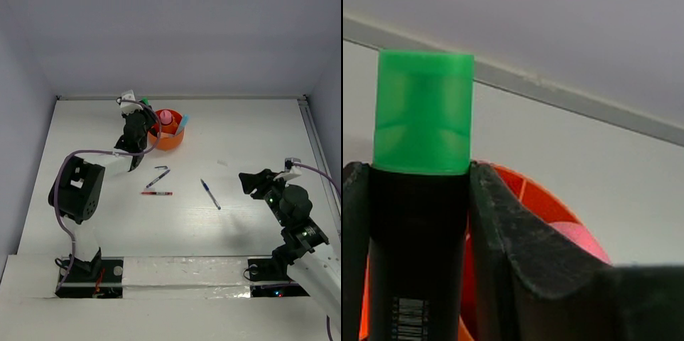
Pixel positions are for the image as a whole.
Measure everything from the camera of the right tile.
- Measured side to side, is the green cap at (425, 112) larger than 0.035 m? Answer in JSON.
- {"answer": false}
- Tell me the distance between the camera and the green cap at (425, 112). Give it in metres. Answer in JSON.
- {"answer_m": 0.133}
